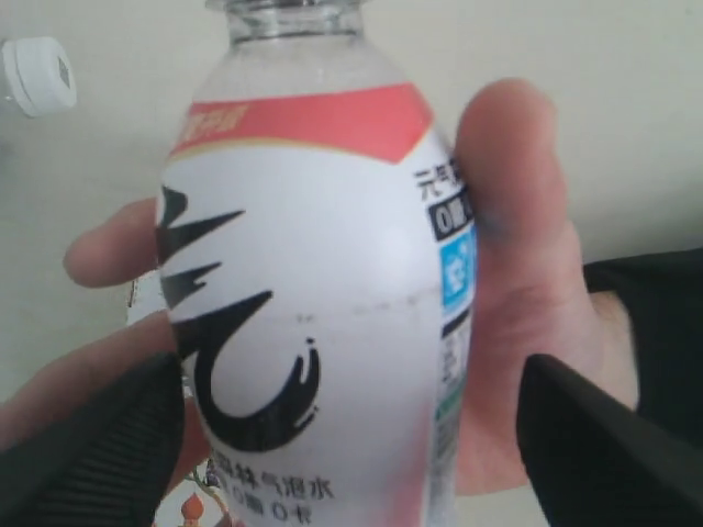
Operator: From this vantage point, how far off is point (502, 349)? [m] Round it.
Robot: 0.14 m
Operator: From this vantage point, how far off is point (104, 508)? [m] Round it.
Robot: 0.09 m
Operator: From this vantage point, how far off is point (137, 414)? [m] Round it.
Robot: 0.10 m
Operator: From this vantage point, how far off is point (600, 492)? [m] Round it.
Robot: 0.09 m
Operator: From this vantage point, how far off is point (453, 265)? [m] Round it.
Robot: 0.09 m
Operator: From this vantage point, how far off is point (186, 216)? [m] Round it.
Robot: 0.09 m
